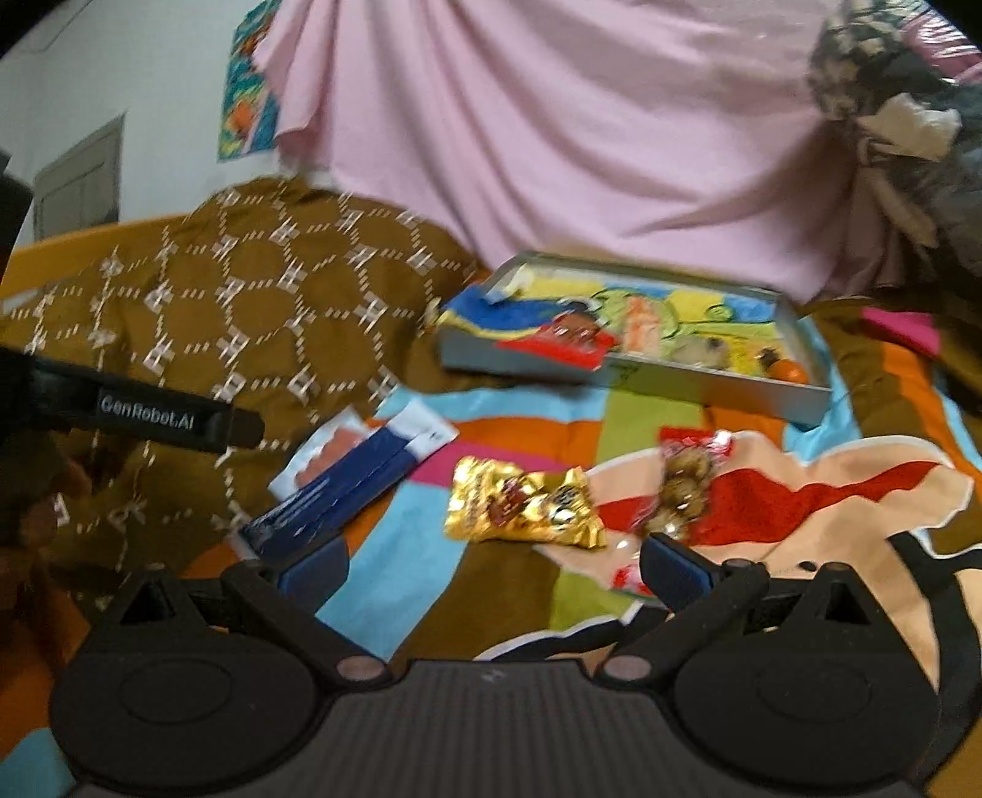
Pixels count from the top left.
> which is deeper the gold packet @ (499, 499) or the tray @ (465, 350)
The tray.
